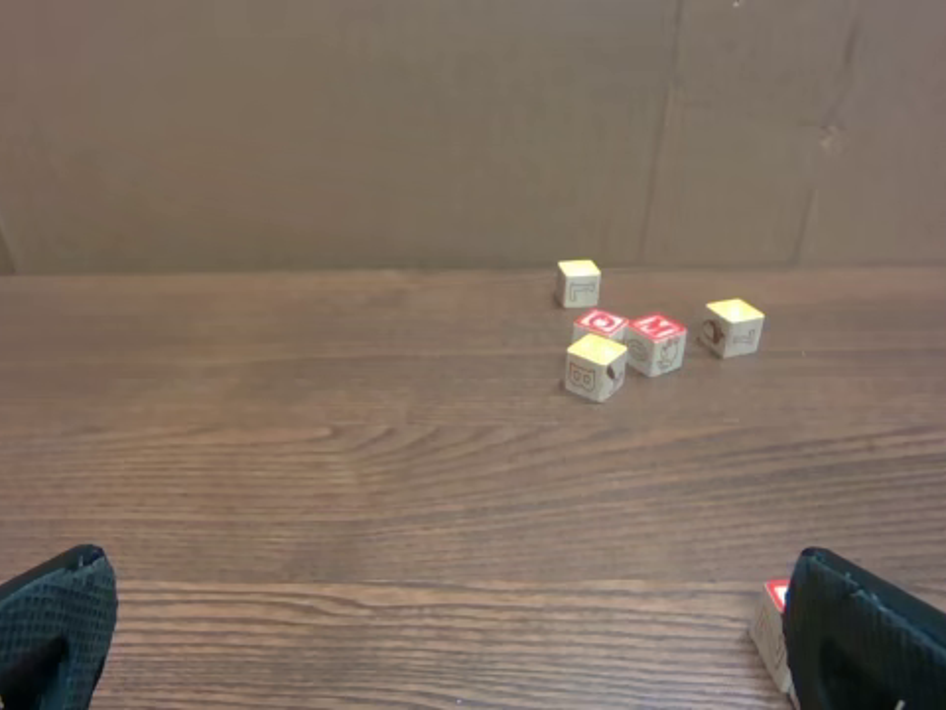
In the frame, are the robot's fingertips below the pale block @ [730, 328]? Yes.
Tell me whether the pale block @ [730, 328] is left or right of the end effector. It's right for the pale block @ [730, 328].
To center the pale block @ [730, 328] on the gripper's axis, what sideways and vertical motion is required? Move 204 mm to the right and 109 mm down.
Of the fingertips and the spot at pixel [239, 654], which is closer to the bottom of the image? The spot at pixel [239, 654] is nearer the bottom of the image than the fingertips.
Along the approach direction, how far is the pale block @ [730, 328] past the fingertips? 344 mm more.
